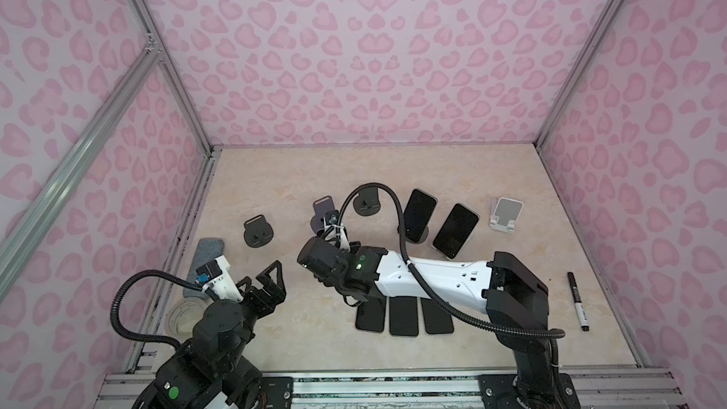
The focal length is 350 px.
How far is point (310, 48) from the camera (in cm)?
98.5
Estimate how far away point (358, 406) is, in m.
0.734
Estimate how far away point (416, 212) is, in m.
0.927
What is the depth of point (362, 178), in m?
1.147
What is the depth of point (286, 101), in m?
1.120
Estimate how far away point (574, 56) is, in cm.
101.5
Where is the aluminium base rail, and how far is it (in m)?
(345, 394), 0.761 m
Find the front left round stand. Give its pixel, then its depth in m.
(257, 233), 0.961 m
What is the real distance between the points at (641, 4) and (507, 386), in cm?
94.2
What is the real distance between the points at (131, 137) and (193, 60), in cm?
28.7
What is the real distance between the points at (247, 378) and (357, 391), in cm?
25.3
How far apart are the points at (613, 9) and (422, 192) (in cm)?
66.7
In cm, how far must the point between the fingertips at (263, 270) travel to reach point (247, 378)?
19.7
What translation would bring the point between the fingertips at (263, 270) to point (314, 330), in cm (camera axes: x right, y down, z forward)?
9.5, 17.3, 10.8
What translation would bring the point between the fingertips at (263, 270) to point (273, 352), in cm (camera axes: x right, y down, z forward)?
0.3, 21.2, 7.8
